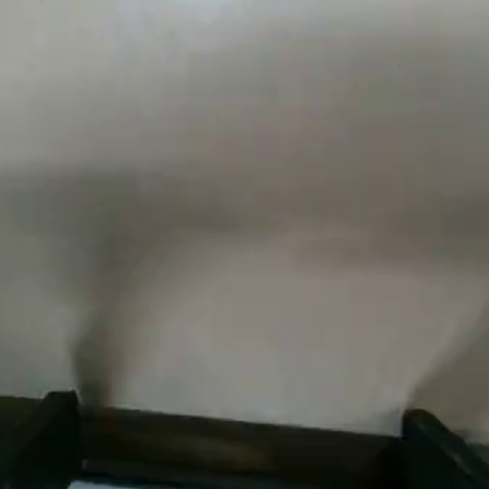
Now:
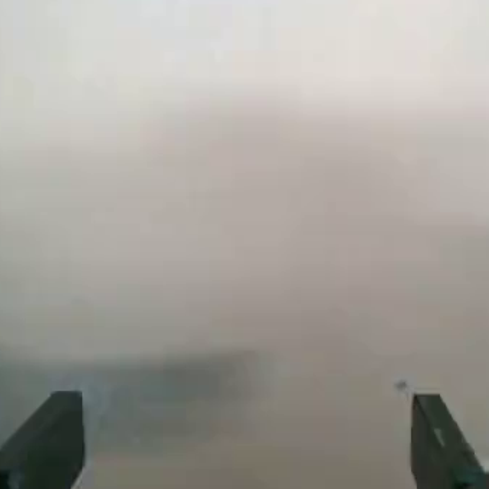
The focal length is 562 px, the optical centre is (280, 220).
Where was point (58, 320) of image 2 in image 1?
out of view
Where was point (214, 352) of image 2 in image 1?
out of view
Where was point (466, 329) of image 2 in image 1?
out of view
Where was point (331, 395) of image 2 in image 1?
out of view
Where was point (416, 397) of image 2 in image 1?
on the gripper
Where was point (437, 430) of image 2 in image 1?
on the gripper
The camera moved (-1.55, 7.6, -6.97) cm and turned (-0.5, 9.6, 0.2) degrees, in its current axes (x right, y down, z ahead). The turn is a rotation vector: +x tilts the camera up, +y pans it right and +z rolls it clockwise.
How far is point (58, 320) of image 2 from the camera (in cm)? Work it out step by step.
Match in image 1: out of view, so can't triangulate
Depth by eye ≈ 22.6 cm
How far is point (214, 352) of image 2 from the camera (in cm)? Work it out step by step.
Match in image 1: out of view, so can't triangulate
Depth by eye ≈ 22.8 cm
